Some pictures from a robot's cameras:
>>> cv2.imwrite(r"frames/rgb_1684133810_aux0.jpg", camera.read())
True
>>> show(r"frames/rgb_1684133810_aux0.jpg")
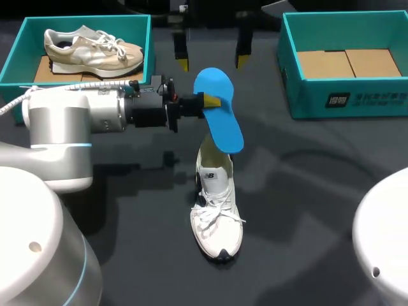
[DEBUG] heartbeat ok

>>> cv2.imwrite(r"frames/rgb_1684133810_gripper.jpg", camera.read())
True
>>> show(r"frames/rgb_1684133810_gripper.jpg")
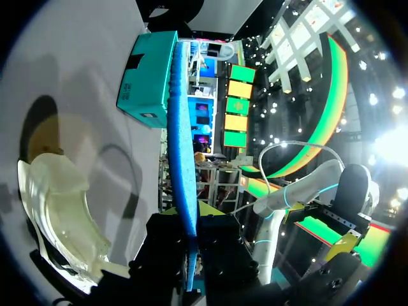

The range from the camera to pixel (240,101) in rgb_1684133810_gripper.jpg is 252.4 in.
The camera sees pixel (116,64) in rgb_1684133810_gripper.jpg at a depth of 10.0 in.
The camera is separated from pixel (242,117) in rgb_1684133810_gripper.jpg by 258.2 in.
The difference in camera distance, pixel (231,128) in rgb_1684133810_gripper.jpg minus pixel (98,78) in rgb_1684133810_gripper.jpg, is 252.6 in.
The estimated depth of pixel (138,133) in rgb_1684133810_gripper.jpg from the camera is 20.1 in.
